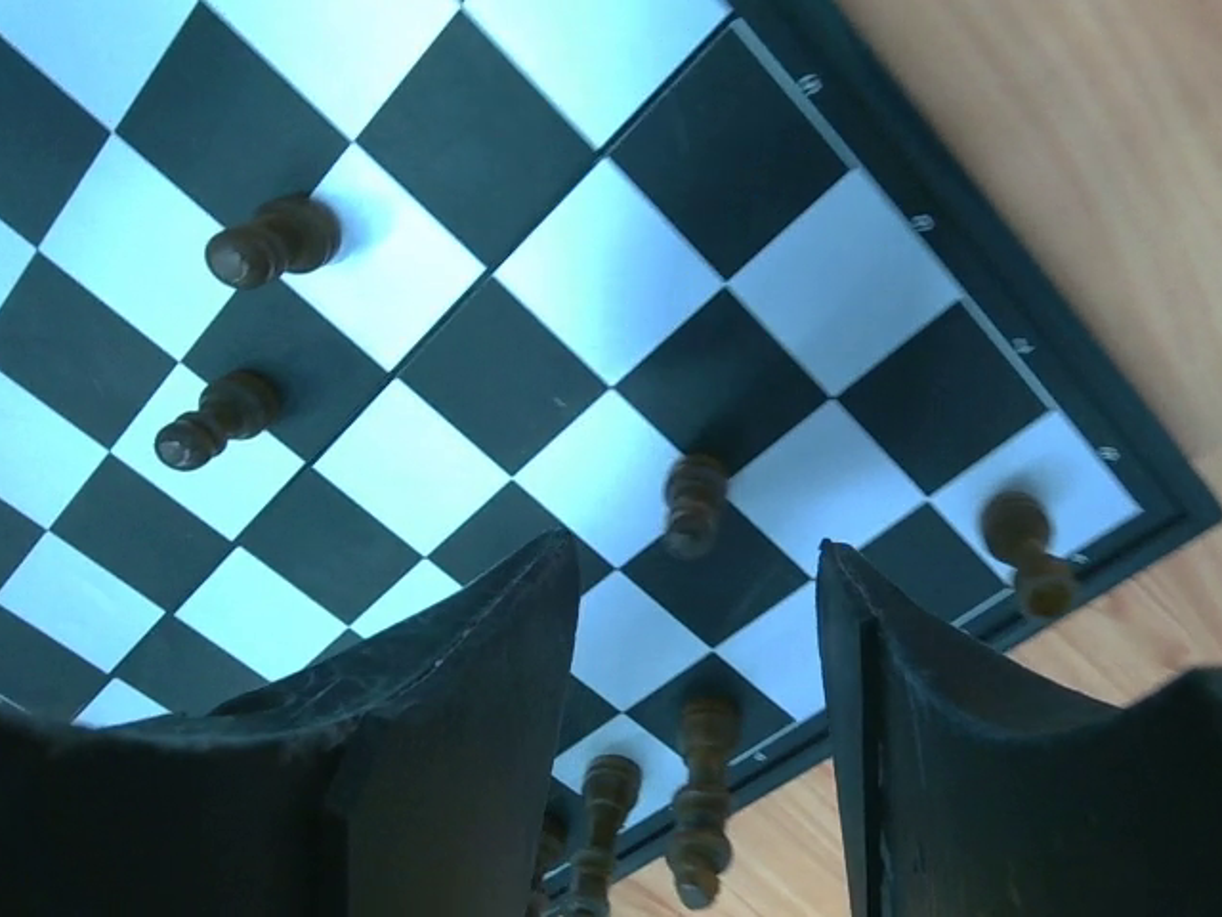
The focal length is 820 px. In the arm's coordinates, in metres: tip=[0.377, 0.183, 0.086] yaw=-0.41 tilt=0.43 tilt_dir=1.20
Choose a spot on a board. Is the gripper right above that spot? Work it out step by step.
Board: at (682, 258)
Going straight down, the gripper lands at: (707, 442)
Offset right in the picture: about -0.004 m
Offset up in the picture: about 0.043 m
Picture right, in the arm's axes = (cos(yaw), sin(yaw)) = (cos(-0.41), sin(-0.41)) = (0.917, -0.399)
Picture up, in the arm's axes = (-sin(yaw), cos(yaw)) = (0.399, 0.917)
Move = offset right * picture right + offset up * picture up = -0.004 * (0.917, -0.399) + 0.043 * (0.399, 0.917) = (0.013, 0.041) m
New position = tip + move = (0.377, 0.183) + (0.013, 0.041) = (0.390, 0.224) m
Length of the move = sqrt(0.013^2 + 0.041^2) = 0.043 m
Lined up (within 0.02 m)? 0.043 >= 0.02, so no
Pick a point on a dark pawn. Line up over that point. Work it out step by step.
Dark pawn: at (287, 239)
Going straight down, the gripper lands at: (707, 442)
Offset right in the picture: about -0.081 m
Offset up in the picture: about 0.051 m
Picture right, in the arm's axes = (cos(yaw), sin(yaw)) = (cos(-0.41), sin(-0.41)) = (0.917, -0.399)
Picture up, in the arm's axes = (-sin(yaw), cos(yaw)) = (0.399, 0.917)
Move = offset right * picture right + offset up * picture up = -0.081 * (0.917, -0.399) + 0.051 * (0.399, 0.917) = (-0.054, 0.079) m
New position = tip + move = (0.377, 0.183) + (-0.054, 0.079) = (0.323, 0.262) m
Length of the move = sqrt((-0.054)^2 + 0.079^2) = 0.096 m
Lined up before the move (within 0.02 m)? 0.096 >= 0.02, so no
